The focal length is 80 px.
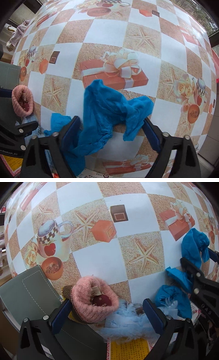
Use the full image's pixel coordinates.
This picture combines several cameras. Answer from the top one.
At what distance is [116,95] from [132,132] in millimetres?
44

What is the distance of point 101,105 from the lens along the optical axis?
0.089 meters

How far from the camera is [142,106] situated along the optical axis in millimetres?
82

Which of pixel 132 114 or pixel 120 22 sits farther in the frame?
pixel 120 22

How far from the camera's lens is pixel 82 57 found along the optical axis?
0.388ft

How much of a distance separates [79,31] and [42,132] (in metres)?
0.218

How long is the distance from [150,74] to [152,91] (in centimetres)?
2.5

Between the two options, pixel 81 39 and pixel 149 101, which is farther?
pixel 81 39

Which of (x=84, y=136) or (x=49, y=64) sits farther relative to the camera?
(x=49, y=64)

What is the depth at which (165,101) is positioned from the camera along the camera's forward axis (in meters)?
0.112

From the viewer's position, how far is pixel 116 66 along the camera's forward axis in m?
0.116

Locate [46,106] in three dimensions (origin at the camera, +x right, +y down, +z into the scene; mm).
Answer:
(-120, 24, 124)

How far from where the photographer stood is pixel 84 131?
8.5cm

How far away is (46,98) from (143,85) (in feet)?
0.549

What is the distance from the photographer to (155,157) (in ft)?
0.370

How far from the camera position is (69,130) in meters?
0.078

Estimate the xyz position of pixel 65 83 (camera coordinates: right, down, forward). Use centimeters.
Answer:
(-7.1, -1.6, 12.1)
